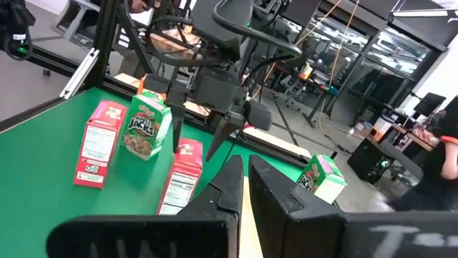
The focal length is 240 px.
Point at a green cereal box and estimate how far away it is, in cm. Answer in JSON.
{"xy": [322, 179], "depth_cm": 38.5}
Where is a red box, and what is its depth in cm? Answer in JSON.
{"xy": [104, 125], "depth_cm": 32.2}
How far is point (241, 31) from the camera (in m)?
0.237
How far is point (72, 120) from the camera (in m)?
0.492
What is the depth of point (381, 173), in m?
3.146
